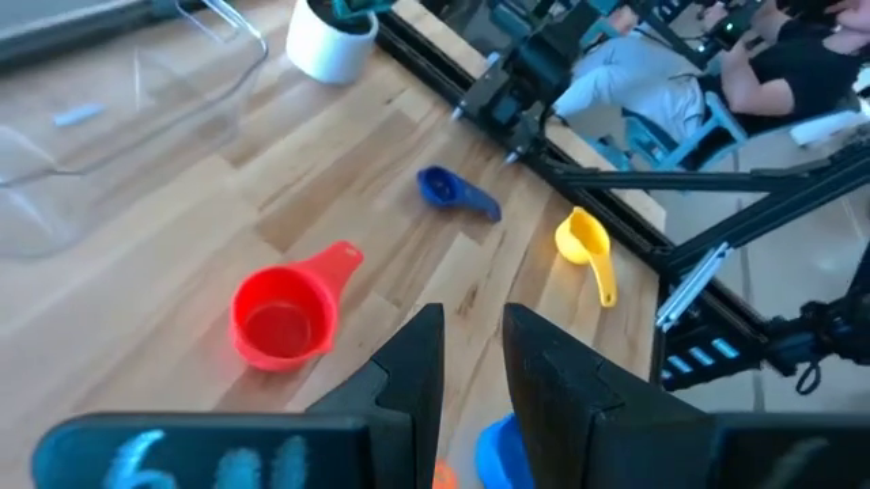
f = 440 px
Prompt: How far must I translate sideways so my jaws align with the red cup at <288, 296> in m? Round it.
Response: The lateral move that lines the hand up with the red cup at <288, 296> is 0.14 m to the left.

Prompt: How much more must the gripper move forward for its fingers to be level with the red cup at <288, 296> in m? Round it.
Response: Only counting the approach direction, the red cup at <288, 296> is forward of the fingertip plane by 0.24 m.

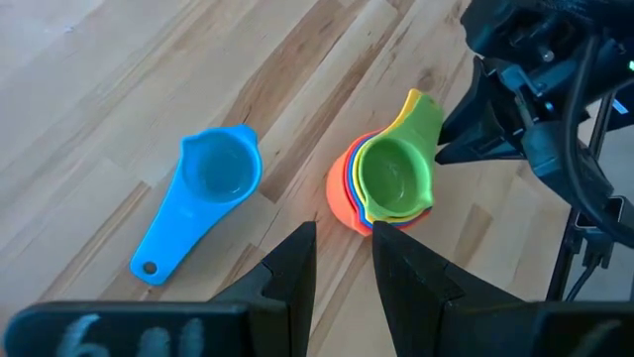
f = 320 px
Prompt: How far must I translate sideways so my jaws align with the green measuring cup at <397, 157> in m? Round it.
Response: The lateral move that lines the hand up with the green measuring cup at <397, 157> is 0.06 m to the right.

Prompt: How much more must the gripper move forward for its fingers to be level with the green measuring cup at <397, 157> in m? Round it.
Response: Only counting the approach direction, the green measuring cup at <397, 157> is forward of the fingertip plane by 0.17 m.

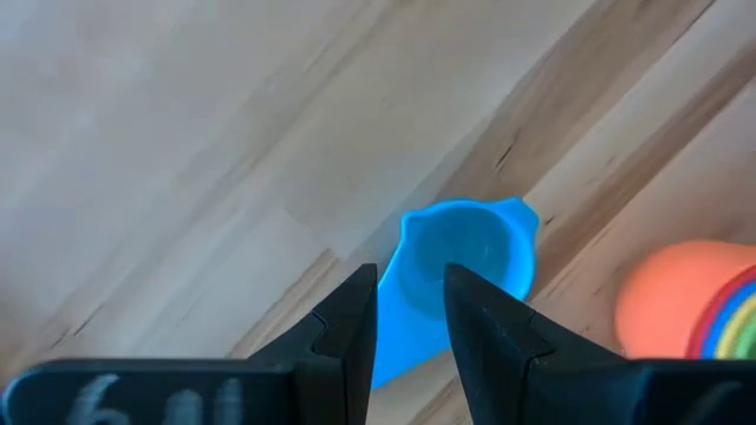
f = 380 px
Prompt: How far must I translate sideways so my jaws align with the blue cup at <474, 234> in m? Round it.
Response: The lateral move that lines the hand up with the blue cup at <474, 234> is 0.03 m to the right.

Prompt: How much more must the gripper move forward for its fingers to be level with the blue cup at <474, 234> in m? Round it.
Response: Only counting the approach direction, the blue cup at <474, 234> is forward of the fingertip plane by 0.07 m.

